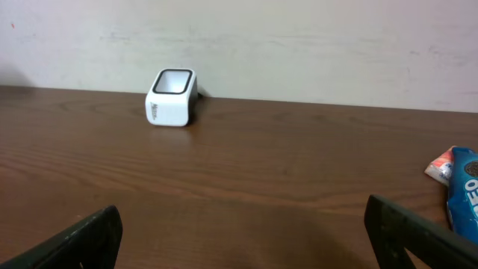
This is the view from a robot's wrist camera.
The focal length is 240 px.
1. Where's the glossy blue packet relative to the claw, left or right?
Right.
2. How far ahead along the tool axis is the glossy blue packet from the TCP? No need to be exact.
18 centimetres.
